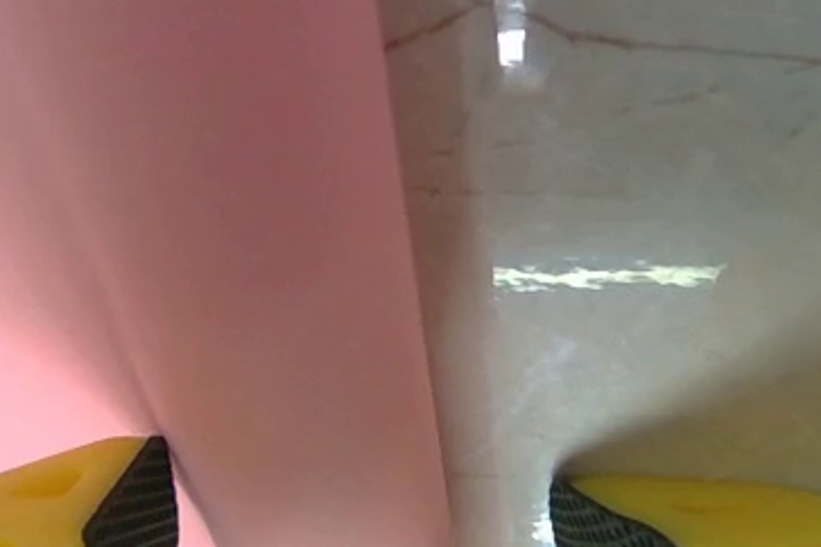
**Question:** lateral/vertical alignment correction for the creased pink paper sheet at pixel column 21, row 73
**Answer:** Left 1.1 inches; up 1.9 inches

**Question:** Where along the depth axis is the creased pink paper sheet, counting from the camera?
**Answer:** Roughly 2.7 inches

